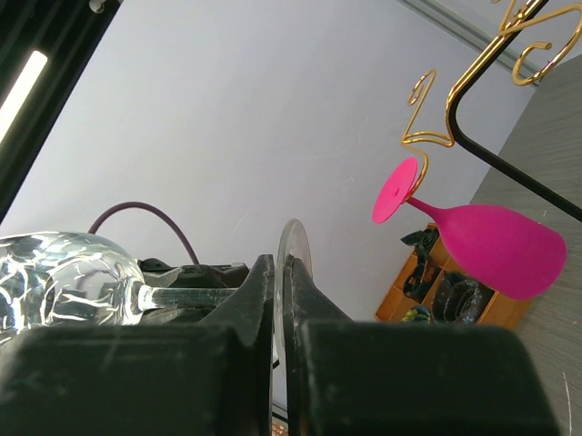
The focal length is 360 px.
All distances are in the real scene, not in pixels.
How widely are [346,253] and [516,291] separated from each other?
1.694 ft

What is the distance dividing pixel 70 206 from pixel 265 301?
91.0 centimetres

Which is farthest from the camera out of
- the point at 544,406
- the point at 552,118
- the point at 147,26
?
the point at 147,26

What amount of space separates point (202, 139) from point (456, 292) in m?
0.628

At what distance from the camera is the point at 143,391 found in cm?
3.0

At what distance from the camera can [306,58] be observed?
0.841 m

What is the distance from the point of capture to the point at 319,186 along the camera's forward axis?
853 mm

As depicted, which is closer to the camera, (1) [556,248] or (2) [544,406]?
(2) [544,406]

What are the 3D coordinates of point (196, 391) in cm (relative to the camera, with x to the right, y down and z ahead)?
(-0.8, 1.5, 3.1)

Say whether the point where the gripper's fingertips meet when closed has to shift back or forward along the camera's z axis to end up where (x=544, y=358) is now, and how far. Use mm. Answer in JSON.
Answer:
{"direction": "forward", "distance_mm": 289}

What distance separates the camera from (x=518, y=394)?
30 millimetres

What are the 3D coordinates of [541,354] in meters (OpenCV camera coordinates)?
(0.322, 0.167, 0.446)

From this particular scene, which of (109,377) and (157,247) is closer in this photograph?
(109,377)

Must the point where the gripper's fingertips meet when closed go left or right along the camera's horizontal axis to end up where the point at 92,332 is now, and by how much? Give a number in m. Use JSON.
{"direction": "left", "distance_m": 0.016}

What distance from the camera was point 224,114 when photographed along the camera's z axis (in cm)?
84.3

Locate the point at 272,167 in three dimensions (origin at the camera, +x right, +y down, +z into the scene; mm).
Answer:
(-33, -129, 850)

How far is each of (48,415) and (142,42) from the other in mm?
970

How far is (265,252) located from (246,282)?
749mm

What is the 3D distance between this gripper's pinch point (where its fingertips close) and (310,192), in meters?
0.712

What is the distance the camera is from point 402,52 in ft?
2.769

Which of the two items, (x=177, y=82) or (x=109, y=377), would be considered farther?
(x=177, y=82)

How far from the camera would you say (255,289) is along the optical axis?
0.105 m

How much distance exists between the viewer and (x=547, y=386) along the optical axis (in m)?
0.415

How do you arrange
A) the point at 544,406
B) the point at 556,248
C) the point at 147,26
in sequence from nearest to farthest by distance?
the point at 544,406 < the point at 556,248 < the point at 147,26

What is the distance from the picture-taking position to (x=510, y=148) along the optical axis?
773 millimetres

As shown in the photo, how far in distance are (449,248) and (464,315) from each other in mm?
215

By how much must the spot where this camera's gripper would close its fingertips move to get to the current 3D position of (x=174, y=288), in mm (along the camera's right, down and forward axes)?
(-50, 13, 15)
